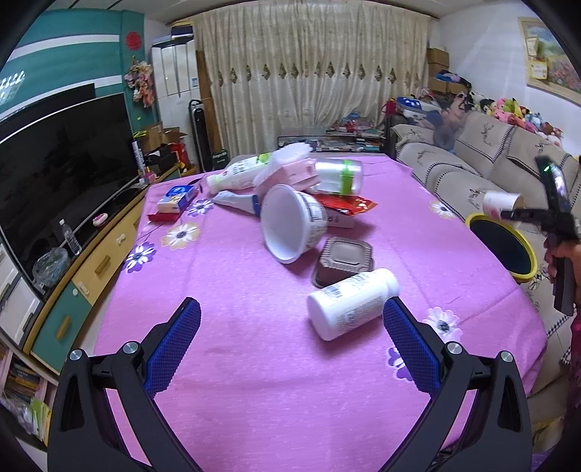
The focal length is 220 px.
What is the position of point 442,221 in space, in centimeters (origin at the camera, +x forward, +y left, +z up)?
(33.2, -27.6, 3.3)

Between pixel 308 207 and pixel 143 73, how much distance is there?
8.546ft

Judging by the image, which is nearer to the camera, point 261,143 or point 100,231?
point 100,231

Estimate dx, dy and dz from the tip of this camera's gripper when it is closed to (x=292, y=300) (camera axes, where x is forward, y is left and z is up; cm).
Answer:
(10.9, -0.5, -3.2)

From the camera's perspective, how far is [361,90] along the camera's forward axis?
7.275 feet

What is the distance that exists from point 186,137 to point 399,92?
8.762 feet

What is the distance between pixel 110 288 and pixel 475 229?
1.942 m

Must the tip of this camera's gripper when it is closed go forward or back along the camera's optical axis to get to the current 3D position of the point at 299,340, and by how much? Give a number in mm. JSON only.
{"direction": "forward", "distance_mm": 71}

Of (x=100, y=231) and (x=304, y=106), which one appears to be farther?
(x=304, y=106)

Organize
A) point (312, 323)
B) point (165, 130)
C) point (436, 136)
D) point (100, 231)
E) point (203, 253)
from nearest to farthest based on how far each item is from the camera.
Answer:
point (312, 323), point (203, 253), point (100, 231), point (436, 136), point (165, 130)

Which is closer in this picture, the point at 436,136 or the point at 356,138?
the point at 436,136

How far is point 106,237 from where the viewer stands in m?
1.123

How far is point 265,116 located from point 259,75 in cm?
57.3

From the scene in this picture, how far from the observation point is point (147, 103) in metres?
1.704

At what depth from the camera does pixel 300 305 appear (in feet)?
0.770

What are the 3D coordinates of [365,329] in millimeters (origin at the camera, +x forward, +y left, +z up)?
(203, -77, -90)

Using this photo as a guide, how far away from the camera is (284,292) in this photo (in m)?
0.249

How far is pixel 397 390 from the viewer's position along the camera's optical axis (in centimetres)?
14.7

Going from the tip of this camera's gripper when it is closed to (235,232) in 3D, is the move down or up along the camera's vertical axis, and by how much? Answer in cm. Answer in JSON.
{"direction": "up", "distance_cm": 4.6}

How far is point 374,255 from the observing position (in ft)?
0.926

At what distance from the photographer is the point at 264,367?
0.180 metres

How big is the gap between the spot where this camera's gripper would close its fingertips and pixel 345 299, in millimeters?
75

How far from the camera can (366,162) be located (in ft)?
1.645

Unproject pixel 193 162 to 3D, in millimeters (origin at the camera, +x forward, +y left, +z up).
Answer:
(2314, 1100, 900)

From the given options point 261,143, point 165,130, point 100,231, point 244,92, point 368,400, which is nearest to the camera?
point 368,400

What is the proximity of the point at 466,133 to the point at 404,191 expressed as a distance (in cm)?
202.5

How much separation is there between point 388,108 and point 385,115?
0.109m
